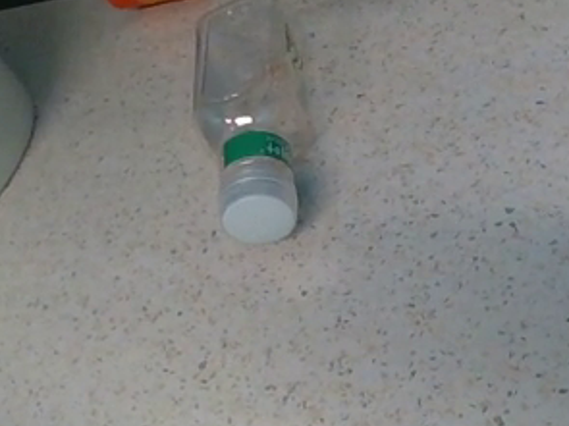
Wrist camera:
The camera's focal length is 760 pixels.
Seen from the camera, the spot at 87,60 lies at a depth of 63 centimeters.
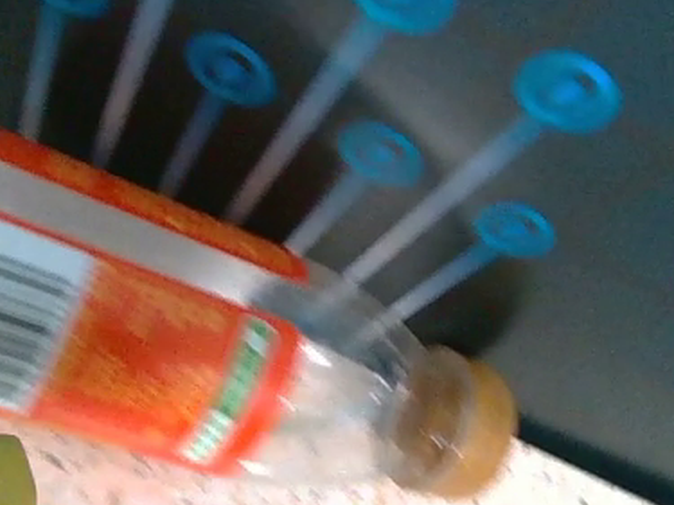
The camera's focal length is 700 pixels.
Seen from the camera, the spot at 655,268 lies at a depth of 16 centimeters.
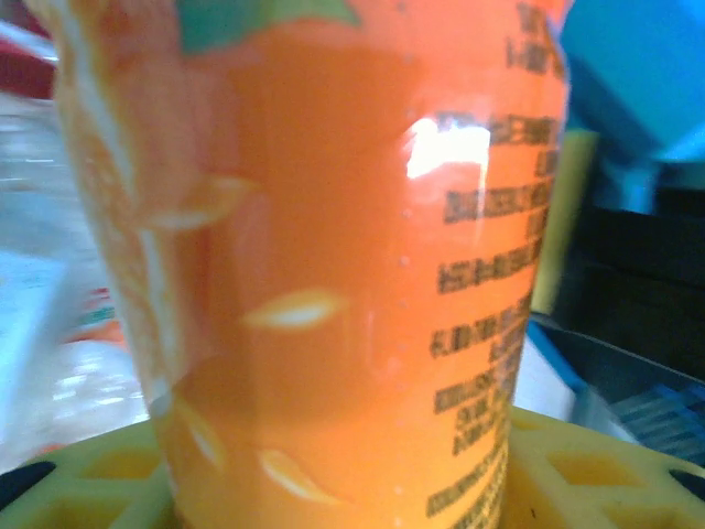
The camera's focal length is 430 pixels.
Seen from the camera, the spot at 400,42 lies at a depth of 4 centimeters.
